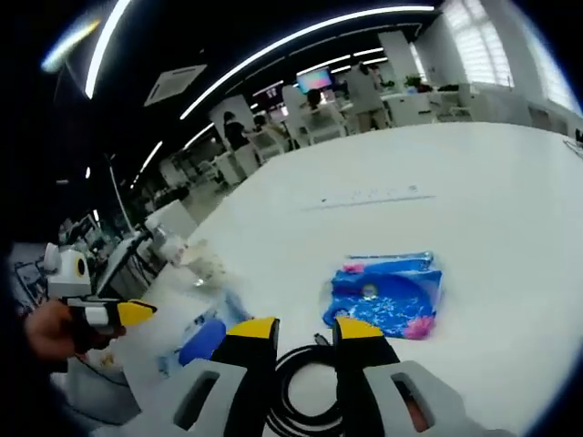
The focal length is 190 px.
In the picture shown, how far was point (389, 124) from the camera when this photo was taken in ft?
7.798

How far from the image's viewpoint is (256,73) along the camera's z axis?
11.712 feet

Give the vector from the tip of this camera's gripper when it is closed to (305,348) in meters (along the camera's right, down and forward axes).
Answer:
(-0.006, 0.072, 0.046)

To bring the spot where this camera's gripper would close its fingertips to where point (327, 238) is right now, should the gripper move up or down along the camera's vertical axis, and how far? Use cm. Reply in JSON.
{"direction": "up", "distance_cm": 3.5}

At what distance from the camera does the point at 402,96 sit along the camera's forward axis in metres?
2.105

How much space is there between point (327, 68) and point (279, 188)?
3.089 m

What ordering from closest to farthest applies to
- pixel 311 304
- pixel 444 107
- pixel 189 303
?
1. pixel 311 304
2. pixel 189 303
3. pixel 444 107

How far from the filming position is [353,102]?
7.131 feet

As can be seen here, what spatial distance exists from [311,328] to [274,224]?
0.908ft

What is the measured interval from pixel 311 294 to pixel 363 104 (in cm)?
271.4

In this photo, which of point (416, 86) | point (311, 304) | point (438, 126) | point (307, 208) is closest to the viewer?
point (311, 304)

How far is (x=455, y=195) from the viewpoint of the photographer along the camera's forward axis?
27.2cm

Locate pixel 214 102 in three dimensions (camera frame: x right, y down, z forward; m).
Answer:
(-2.281, -3.306, 3.952)

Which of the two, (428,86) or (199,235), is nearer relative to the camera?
(199,235)

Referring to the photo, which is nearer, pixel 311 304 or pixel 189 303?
pixel 311 304

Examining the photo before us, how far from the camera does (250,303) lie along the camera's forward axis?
0.912 feet

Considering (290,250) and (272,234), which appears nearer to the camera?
(290,250)

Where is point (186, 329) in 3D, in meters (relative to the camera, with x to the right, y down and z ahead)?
(-0.204, 0.182, 0.264)

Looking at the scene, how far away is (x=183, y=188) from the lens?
4480 millimetres

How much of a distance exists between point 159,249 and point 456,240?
515 millimetres

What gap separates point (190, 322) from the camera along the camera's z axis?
0.923 feet

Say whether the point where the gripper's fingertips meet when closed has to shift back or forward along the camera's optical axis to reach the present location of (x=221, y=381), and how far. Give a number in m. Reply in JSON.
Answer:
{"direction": "back", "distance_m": 0.087}

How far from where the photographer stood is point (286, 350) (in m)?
0.195

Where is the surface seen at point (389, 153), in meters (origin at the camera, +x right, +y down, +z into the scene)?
(0.272, -0.226, 0.517)

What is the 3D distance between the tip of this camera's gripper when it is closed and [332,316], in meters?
0.095

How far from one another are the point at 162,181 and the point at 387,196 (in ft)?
18.119

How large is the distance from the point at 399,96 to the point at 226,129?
114.73 inches
